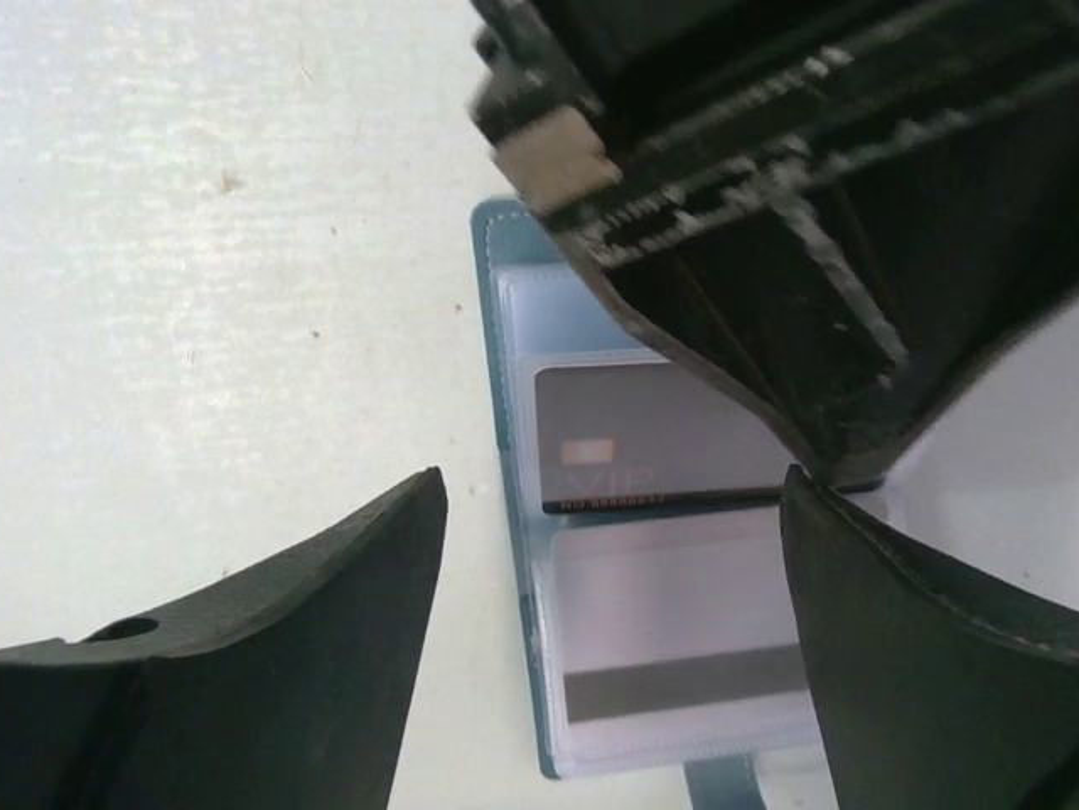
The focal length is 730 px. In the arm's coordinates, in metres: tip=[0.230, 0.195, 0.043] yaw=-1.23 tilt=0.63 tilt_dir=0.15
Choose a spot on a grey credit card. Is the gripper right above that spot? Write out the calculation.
Grey credit card: at (649, 442)
Where the gripper would land: (598, 451)
Gap right in the picture ≈ 0.012 m
Gap up in the picture ≈ 0.002 m
Picture right, in the arm's axes = (cos(yaw), sin(yaw)) = (cos(-1.23), sin(-1.23)) = (0.334, -0.942)
Picture up, in the arm's axes = (-sin(yaw), cos(yaw)) = (0.942, 0.334)
Move = gap right * picture right + gap up * picture up = 0.012 * (0.334, -0.942) + 0.002 * (0.942, 0.334) = (0.006, -0.011) m
New position = tip + move = (0.230, 0.195) + (0.006, -0.011) = (0.236, 0.184) m
Distance to move = sqrt(0.006^2 + (-0.011)^2) = 0.013 m
Lined up (within 0.02 m)? 0.013 < 0.02, so yes
